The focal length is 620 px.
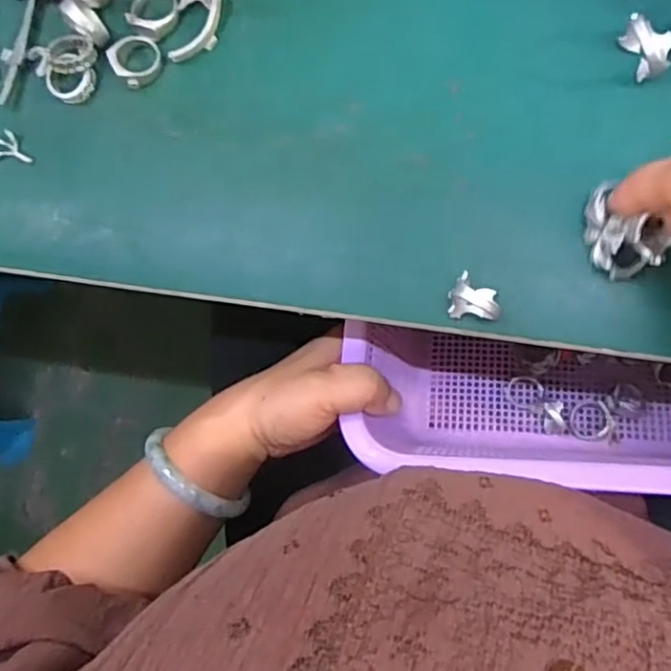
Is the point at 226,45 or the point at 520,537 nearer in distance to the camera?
the point at 520,537

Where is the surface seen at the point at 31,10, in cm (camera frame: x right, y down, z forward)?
(-15.5, -16.6, 32.3)

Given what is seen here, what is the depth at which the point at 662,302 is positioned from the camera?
0.256 meters

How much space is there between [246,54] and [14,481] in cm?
105.7

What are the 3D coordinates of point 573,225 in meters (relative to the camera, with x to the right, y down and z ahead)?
(0.105, -0.049, 0.267)

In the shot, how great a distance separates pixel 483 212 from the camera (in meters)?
0.277

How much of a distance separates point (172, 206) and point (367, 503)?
169 millimetres

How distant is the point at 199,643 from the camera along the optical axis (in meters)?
0.188

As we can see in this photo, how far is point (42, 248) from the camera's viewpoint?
1.045 feet

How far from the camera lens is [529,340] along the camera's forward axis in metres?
0.273

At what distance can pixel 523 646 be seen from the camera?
0.179 metres

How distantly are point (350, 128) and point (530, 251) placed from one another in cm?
10.1

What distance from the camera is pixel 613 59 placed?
0.865 ft

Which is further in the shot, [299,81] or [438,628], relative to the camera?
[299,81]

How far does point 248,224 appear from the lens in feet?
0.974

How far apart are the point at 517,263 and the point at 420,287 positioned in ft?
0.146

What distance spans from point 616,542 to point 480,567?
7.0cm

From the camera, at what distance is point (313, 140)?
291 mm

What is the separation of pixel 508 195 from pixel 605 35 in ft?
0.262

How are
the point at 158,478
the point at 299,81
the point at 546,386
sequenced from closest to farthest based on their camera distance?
the point at 299,81
the point at 158,478
the point at 546,386

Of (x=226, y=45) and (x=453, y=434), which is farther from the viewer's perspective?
(x=453, y=434)

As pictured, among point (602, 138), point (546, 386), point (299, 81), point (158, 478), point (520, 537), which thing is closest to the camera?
point (520, 537)

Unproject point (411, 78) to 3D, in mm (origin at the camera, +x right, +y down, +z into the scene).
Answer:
(36, -120, 286)
